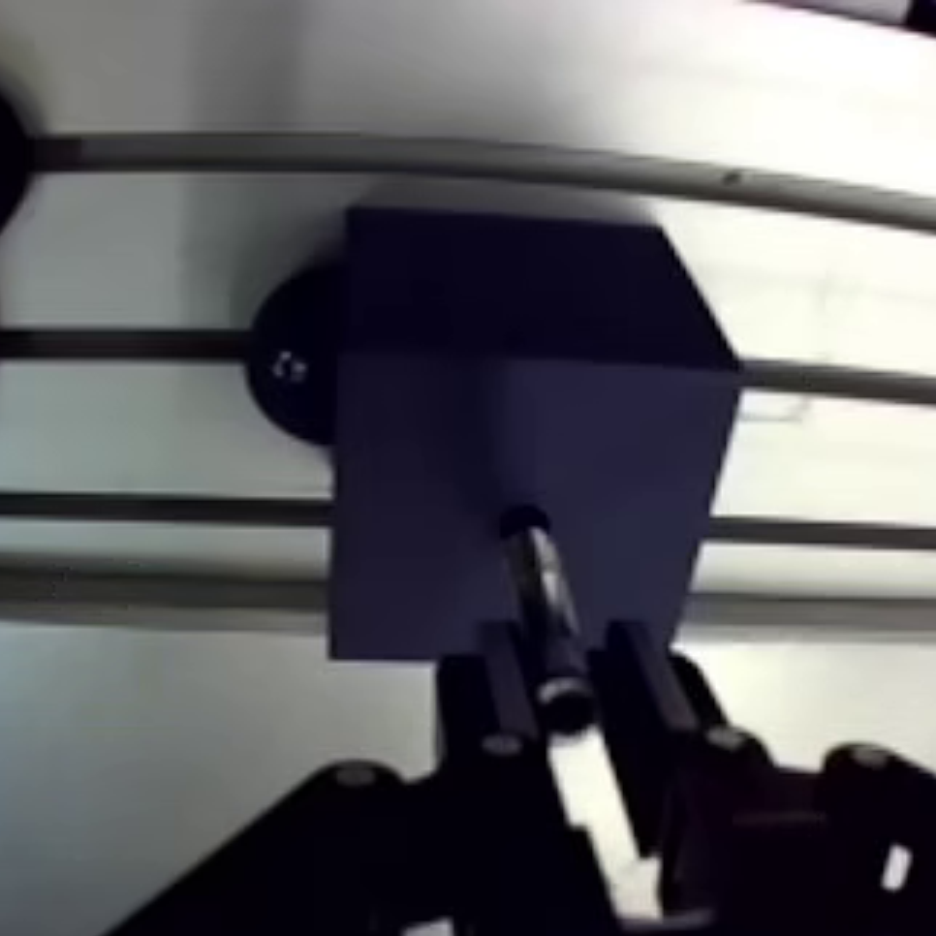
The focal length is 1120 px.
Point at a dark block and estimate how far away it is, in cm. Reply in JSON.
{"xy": [539, 364], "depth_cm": 19.3}
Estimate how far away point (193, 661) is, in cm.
31.9
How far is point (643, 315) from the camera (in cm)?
20.8
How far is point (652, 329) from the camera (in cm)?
20.4
